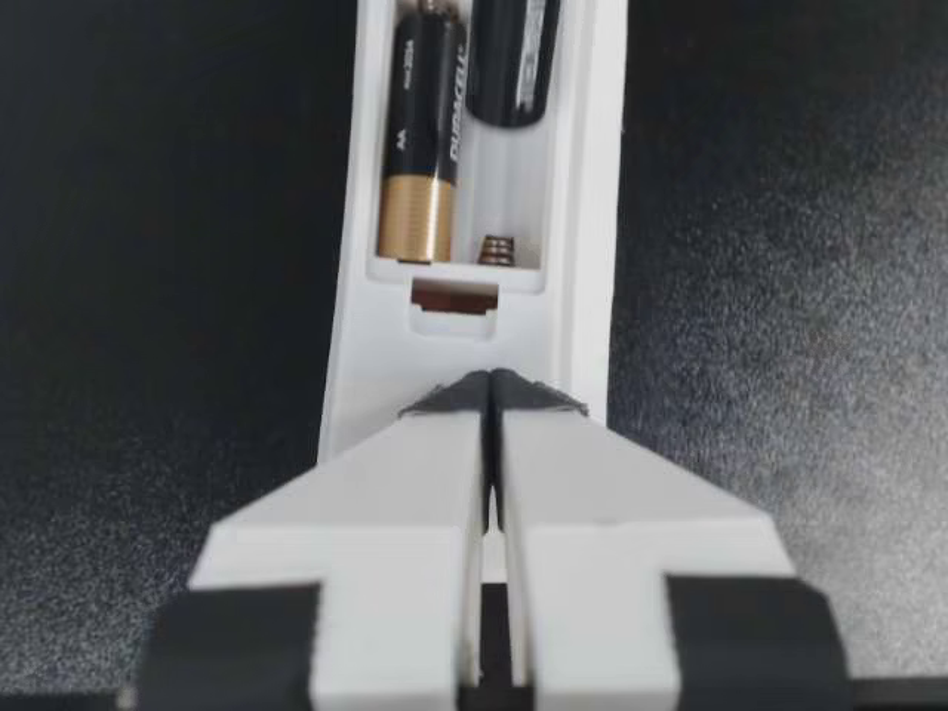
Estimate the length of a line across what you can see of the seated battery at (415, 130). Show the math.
True size ≈ 1.4 cm
Endpoints: (388, 128), (457, 134)
Size in pixels = sqrt((457 - 388)^2 + (134 - 128)^2) = 69 px
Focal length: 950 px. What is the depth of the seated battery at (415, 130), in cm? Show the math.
Depth = focal length * true size / size in pixels = 950 * 1.4 / 69 = 19.3 cm
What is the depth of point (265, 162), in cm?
22.6
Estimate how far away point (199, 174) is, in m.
0.226
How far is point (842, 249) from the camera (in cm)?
23.1
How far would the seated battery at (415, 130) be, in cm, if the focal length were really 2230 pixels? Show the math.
Depth = focal length * true size / size in pixels = 2230 * 1.4 / 69 = 45.2 cm
